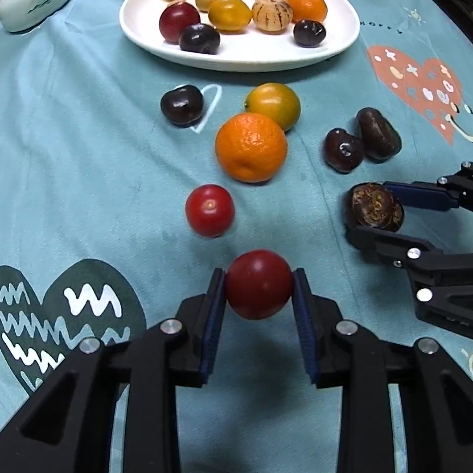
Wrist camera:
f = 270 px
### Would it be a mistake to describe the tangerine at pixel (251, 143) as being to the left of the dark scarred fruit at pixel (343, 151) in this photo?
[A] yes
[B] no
B

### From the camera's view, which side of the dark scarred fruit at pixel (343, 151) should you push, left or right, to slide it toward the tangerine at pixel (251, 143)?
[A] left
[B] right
B

